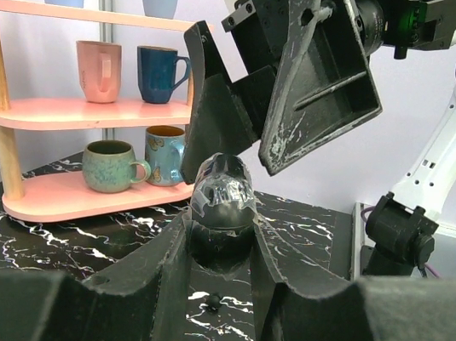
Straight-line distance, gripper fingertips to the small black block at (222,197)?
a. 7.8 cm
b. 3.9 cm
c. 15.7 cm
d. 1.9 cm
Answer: b. 3.9 cm
